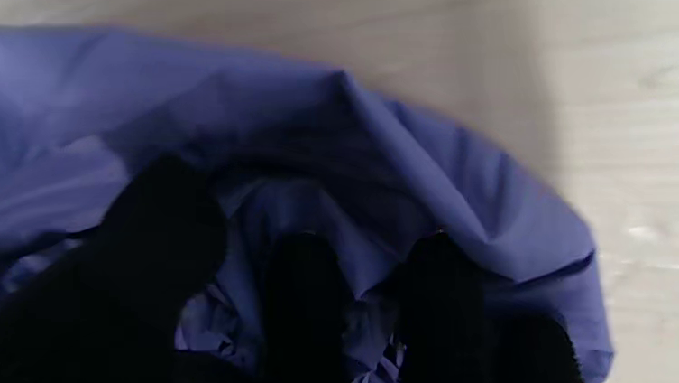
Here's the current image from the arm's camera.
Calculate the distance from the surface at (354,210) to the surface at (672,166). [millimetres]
62mm
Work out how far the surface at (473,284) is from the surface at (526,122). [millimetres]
33mm
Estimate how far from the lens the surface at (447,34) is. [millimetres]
94mm
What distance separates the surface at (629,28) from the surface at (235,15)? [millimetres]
77mm
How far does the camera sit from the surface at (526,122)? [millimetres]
96mm
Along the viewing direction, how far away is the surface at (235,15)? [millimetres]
113mm
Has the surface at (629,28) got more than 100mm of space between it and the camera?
no
